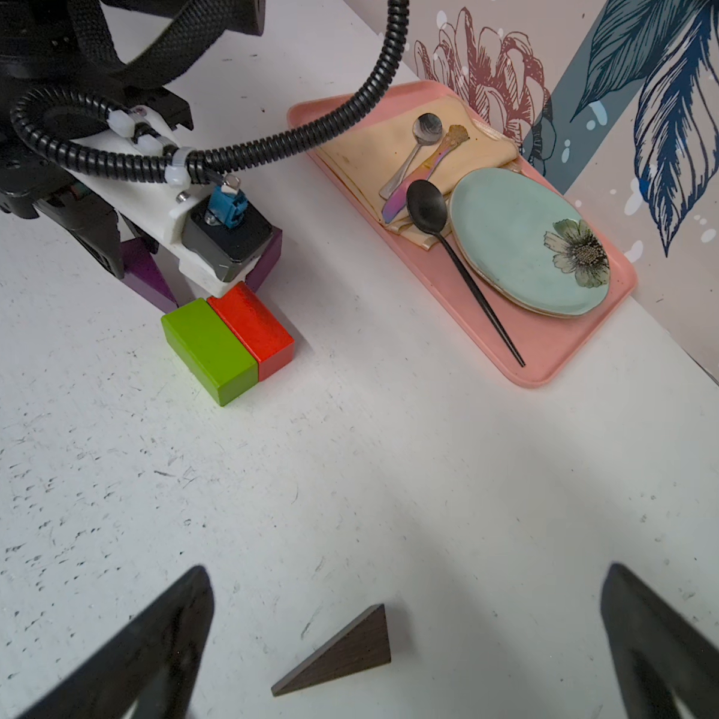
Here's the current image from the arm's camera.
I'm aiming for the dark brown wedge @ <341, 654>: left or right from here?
Left
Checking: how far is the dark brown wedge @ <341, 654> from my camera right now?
Approx. 0.208 m
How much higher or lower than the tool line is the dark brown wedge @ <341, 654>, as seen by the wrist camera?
Down: 0.134 m
